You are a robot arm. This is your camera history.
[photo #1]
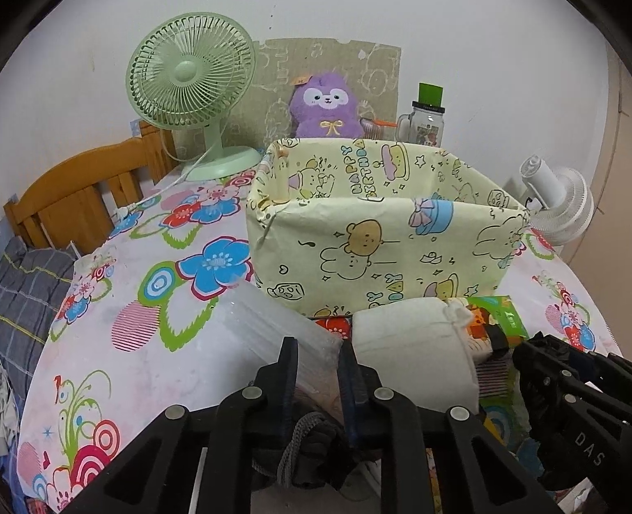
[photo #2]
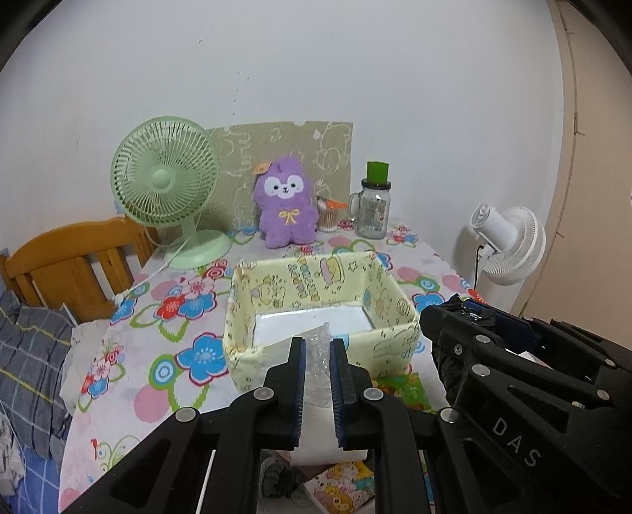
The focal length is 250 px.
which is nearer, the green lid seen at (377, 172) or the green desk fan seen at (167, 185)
The green desk fan
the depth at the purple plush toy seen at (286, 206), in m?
0.553 metres
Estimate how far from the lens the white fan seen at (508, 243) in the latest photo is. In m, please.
0.641 metres
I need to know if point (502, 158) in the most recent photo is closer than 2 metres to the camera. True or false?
True
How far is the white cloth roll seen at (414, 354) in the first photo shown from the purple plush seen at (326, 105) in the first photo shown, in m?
0.470 metres
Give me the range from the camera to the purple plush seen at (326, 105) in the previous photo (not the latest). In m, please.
0.435 metres
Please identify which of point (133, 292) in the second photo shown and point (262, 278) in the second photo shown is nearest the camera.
Point (262, 278) in the second photo shown
